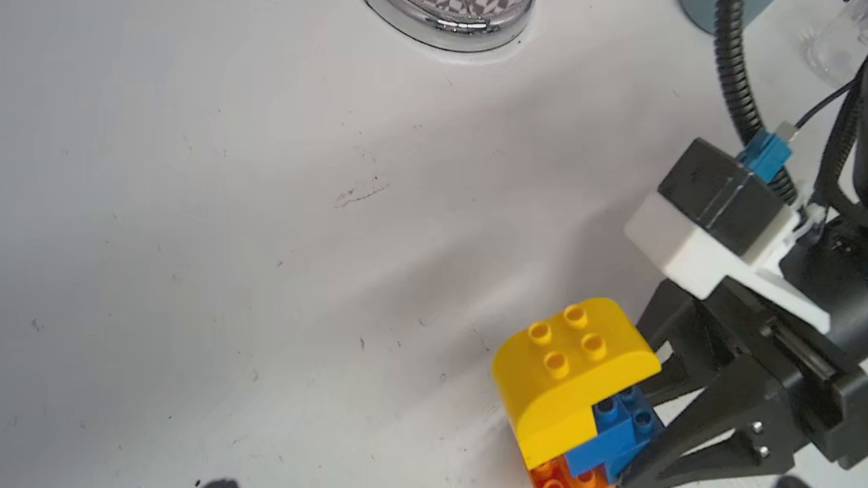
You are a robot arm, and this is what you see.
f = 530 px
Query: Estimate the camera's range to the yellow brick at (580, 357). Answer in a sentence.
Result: The camera is 21.1 centimetres from the yellow brick at (580, 357).
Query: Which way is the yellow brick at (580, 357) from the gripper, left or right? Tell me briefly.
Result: Confirmed: right.
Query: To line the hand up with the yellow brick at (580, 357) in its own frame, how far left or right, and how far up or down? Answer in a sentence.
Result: The alignment correction needed for the yellow brick at (580, 357) in the gripper's frame is 4.4 centimetres right and 6.4 centimetres down.
